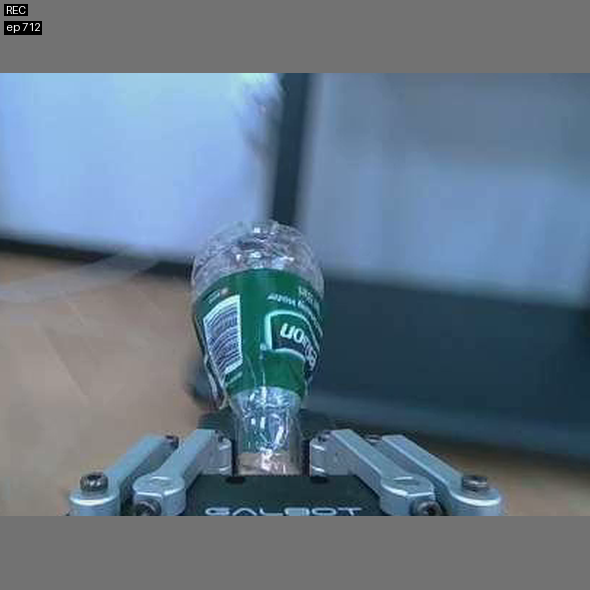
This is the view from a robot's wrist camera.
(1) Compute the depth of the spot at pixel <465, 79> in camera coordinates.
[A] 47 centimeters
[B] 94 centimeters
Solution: [B] 94 centimeters
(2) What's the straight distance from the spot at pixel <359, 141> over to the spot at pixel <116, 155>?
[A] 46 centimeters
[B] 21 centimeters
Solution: [A] 46 centimeters
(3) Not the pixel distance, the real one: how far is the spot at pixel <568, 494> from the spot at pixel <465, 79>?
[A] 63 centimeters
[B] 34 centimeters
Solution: [A] 63 centimeters
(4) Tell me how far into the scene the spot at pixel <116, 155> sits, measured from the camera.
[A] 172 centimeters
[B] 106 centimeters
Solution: [B] 106 centimeters
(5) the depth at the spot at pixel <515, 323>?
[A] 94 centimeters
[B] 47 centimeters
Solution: [A] 94 centimeters
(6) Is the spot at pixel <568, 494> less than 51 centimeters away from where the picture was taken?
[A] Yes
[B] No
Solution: [B] No
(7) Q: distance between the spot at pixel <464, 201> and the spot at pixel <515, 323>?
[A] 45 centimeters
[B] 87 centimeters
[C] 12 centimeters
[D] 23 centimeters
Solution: [D] 23 centimeters
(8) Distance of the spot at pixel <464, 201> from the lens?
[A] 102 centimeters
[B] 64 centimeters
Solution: [A] 102 centimeters
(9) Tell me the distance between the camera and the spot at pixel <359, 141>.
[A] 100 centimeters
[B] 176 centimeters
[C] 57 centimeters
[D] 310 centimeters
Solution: [A] 100 centimeters
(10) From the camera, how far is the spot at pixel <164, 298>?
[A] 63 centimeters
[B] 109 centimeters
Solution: [B] 109 centimeters
